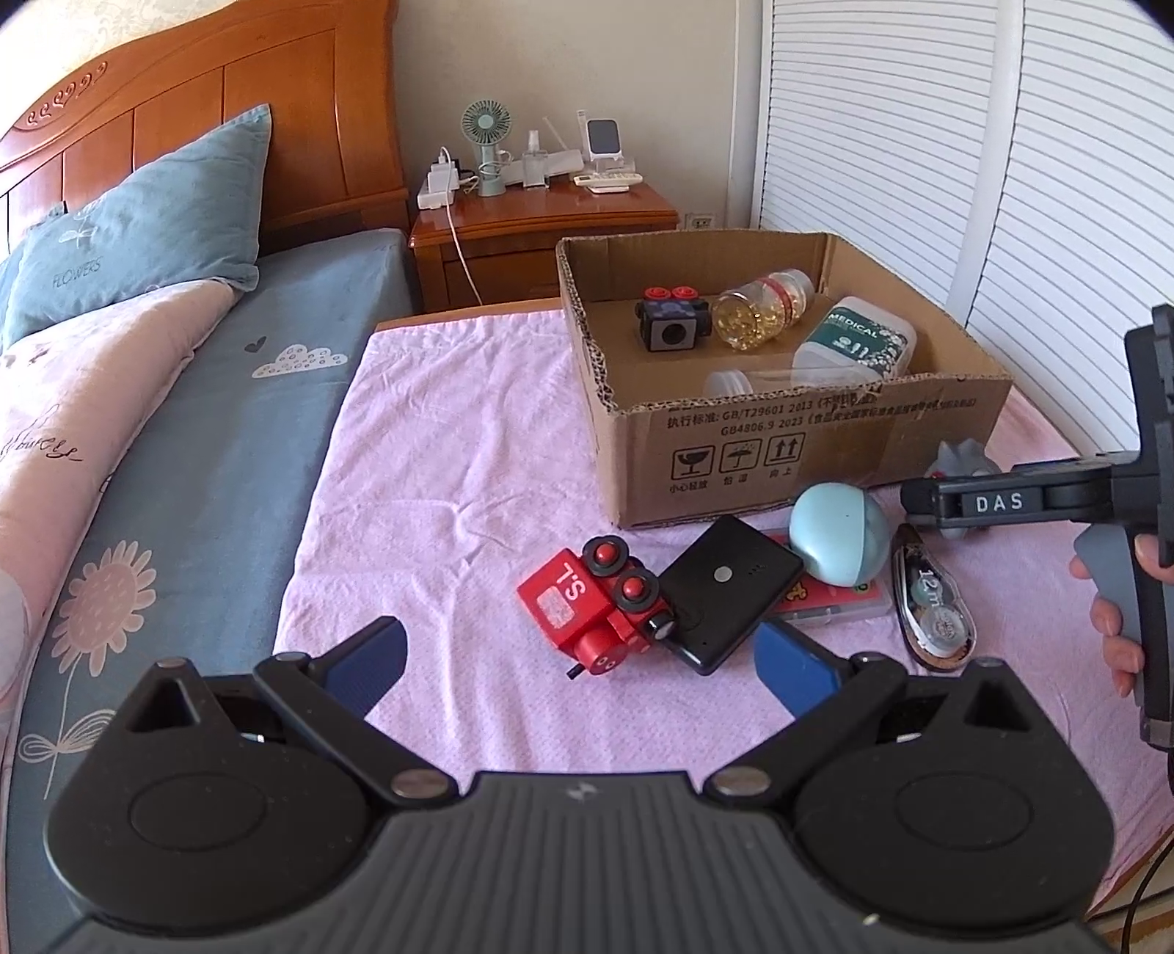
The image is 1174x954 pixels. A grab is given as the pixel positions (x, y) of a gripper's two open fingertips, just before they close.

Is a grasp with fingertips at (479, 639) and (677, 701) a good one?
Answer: No

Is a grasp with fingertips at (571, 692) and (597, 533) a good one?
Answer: No

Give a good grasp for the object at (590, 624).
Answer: [[503, 594], [692, 656]]

